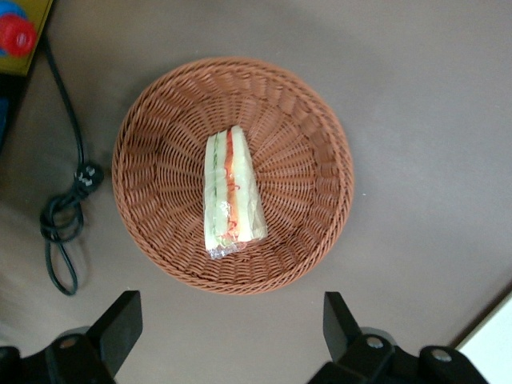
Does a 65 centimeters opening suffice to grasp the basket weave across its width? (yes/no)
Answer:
Yes.
